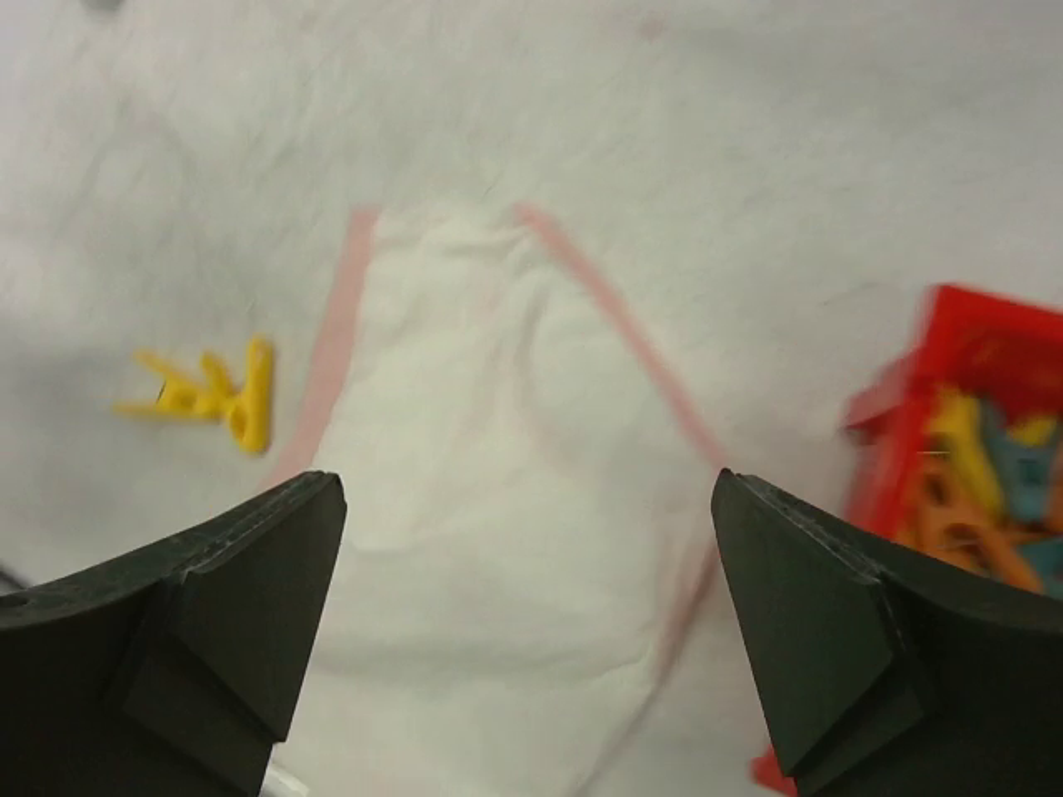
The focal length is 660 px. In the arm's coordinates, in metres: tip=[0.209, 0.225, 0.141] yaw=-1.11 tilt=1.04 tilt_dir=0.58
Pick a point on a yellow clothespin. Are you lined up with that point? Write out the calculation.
Yellow clothespin: at (186, 399)
Going straight down, the gripper lands at: (587, 491)
Gap right in the image: about -0.209 m
Gap up in the image: about 0.048 m
Image right, in the arm's axes = (cos(yaw), sin(yaw)) = (cos(-1.11), sin(-1.11)) = (0.445, -0.896)
Image up, in the arm's axes = (-sin(yaw), cos(yaw)) = (0.896, 0.445)
Move = gap right * image right + gap up * image up = -0.209 * (0.445, -0.896) + 0.048 * (0.896, 0.445) = (-0.050, 0.209) m
Target = tip + move = (0.209, 0.225) + (-0.050, 0.209) = (0.159, 0.434) m
Distance to move = sqrt((-0.050)^2 + 0.209^2) = 0.215 m
Lined up (within 0.02 m)? 0.215 >= 0.02, so no
